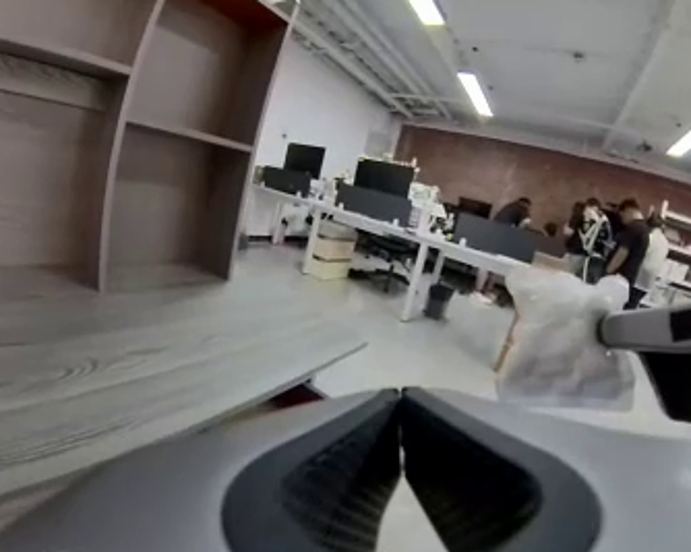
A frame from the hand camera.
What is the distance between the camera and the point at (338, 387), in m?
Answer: 1.6
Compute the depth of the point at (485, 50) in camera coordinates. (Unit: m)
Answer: 2.7
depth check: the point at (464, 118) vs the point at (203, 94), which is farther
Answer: point at (464, 118)
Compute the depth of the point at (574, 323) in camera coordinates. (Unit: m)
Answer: 0.2
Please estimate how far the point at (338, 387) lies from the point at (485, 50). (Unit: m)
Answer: 3.6
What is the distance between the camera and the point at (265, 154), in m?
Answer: 3.7
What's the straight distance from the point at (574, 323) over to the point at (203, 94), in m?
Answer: 0.7
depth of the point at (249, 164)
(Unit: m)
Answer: 0.6
